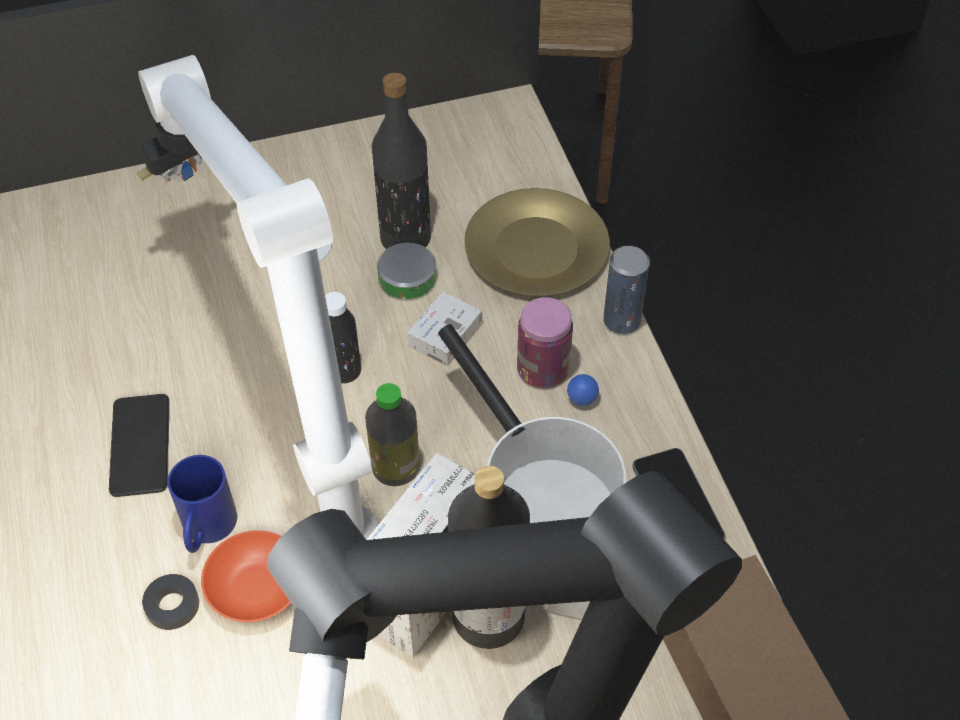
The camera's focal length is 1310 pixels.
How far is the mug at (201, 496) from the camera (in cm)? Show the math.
Actual span ≈ 11.5 cm
Edge pixels: (190, 456), (214, 542)
Span in the image = √((214 - 190)² + (542 - 456)²) = 89 px
Depth = focal length · actual span / span in the image = 1310 · 11.5 / 89 = 169.3 cm
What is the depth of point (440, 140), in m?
2.08
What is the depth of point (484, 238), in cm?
193.5
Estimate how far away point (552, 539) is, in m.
1.12
